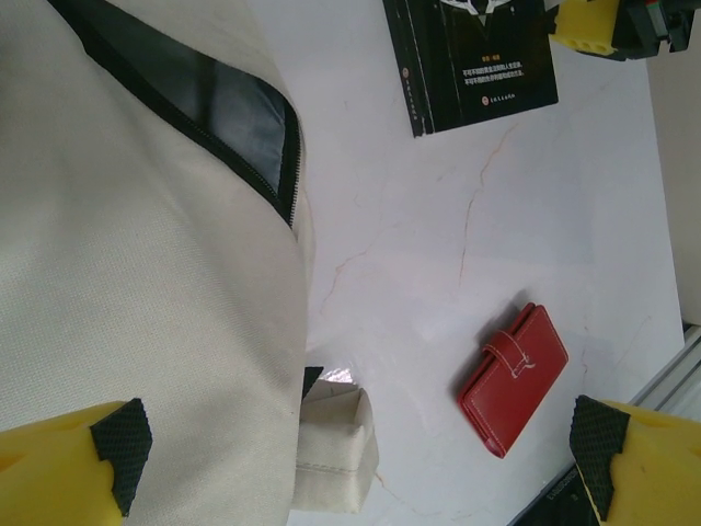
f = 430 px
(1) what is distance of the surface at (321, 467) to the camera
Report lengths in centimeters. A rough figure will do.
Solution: Estimated at 22 centimeters.
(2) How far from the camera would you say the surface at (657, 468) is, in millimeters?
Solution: That's 68 millimeters.
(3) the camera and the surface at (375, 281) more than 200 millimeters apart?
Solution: Yes
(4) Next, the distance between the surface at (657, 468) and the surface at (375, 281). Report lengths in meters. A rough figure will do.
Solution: My estimate is 0.22 meters.
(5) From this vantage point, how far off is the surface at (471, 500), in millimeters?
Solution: Roughly 335 millimeters.
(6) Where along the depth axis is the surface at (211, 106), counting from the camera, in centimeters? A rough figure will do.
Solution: Estimated at 20 centimeters.
